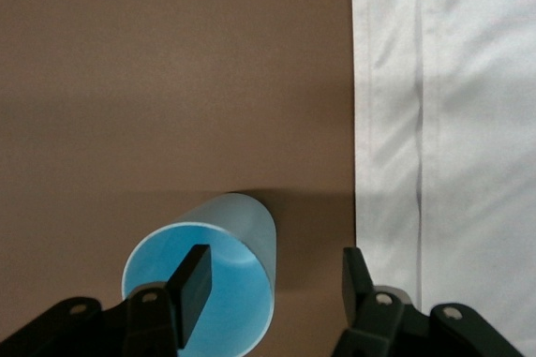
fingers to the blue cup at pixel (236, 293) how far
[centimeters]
The fingertips are 7.9 centimeters from the blue cup at pixel (236, 293).
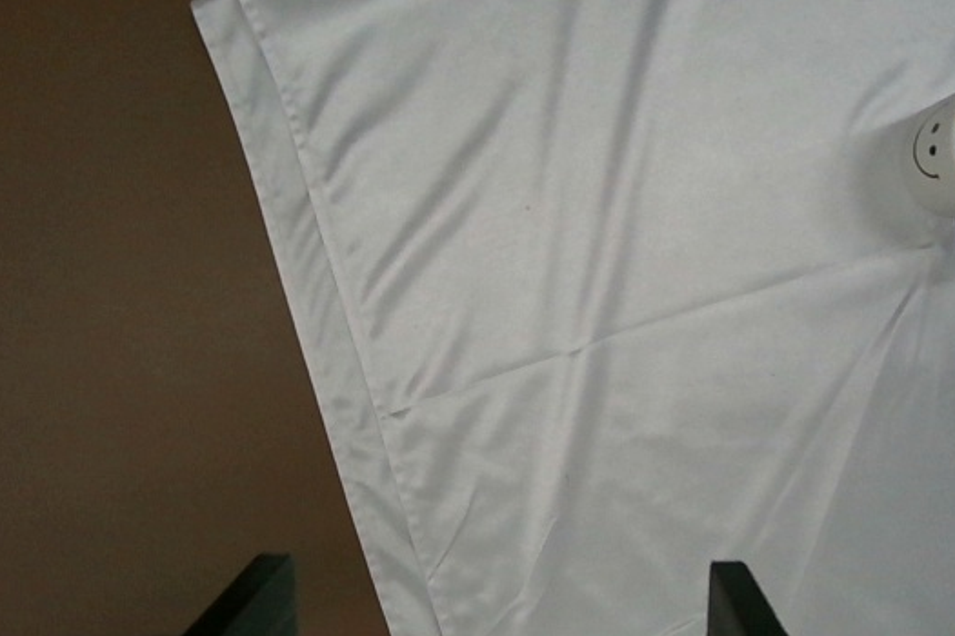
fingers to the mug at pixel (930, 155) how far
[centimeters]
The fingertips are 43.9 centimeters from the mug at pixel (930, 155).
